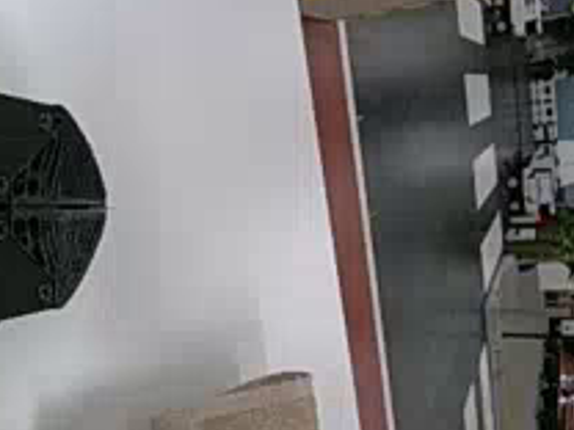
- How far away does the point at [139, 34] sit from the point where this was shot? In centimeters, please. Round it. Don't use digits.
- thirty-one centimetres
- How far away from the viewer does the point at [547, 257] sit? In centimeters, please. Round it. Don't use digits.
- eight hundred sixteen centimetres
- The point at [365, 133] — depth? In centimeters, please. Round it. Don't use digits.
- three hundred twenty-four centimetres
